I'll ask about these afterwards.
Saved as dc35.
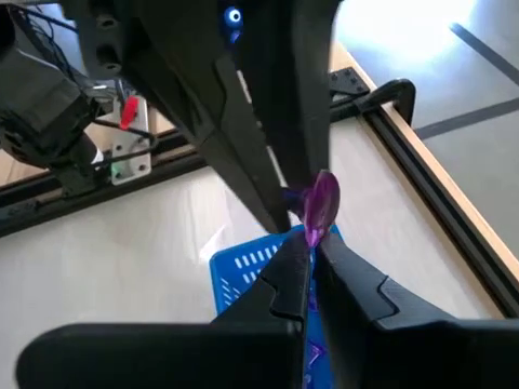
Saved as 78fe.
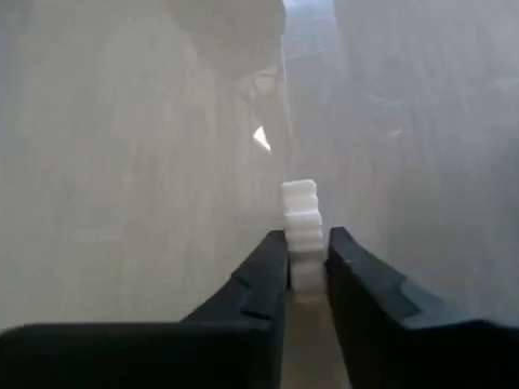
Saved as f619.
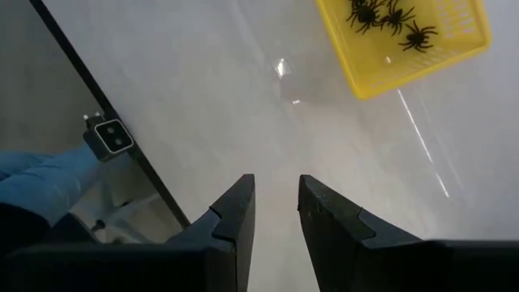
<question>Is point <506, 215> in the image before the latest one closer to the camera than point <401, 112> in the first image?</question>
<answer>yes</answer>
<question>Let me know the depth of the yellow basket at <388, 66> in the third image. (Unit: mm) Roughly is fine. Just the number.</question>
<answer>278</answer>
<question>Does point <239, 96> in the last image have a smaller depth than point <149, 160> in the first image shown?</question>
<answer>yes</answer>
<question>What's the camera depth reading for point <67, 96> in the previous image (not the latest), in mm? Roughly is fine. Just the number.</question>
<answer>163</answer>
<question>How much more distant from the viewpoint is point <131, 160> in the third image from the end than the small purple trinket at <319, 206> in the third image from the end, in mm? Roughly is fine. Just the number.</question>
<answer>369</answer>
